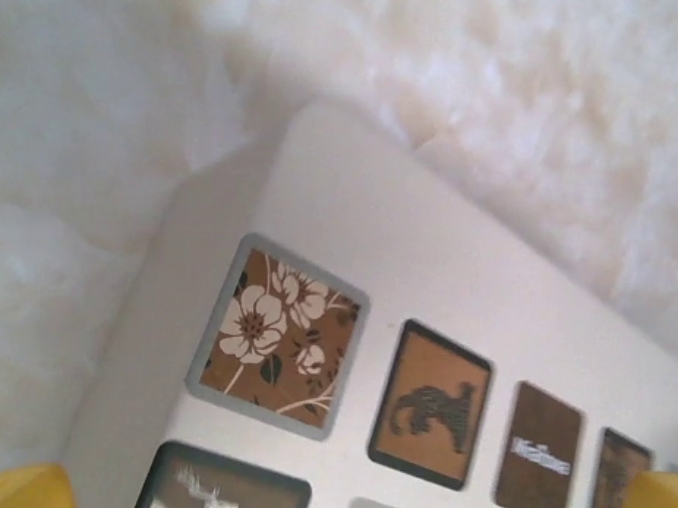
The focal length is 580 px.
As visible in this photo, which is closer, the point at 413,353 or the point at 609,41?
the point at 413,353

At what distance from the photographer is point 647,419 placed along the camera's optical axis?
222mm

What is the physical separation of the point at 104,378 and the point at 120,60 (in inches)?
4.33

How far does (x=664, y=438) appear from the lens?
228 mm

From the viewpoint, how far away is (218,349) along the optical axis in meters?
0.124

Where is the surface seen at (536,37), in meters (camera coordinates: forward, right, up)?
(0.352, 0.119, 0.130)

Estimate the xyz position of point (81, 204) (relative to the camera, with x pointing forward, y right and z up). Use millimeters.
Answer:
(192, -85, 16)

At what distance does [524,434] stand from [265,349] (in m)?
0.096

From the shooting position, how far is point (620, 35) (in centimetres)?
41.2

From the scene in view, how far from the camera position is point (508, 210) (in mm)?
320

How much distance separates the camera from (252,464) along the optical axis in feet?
0.410

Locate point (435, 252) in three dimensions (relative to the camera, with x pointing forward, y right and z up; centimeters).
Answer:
(16.4, 2.7, 0.0)

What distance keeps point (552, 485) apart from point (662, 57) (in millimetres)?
392

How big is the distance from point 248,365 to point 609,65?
1.227 ft

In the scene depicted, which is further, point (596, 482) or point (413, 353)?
point (596, 482)

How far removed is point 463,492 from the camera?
161 mm

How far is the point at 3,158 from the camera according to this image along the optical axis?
18.0 centimetres

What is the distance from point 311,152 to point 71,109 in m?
0.099

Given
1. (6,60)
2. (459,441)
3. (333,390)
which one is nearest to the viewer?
(333,390)

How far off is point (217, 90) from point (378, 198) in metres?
0.103

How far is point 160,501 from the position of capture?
0.370 feet

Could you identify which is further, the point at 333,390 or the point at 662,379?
the point at 662,379

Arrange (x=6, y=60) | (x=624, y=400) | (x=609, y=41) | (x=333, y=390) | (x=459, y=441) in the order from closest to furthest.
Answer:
(x=333, y=390)
(x=459, y=441)
(x=6, y=60)
(x=624, y=400)
(x=609, y=41)
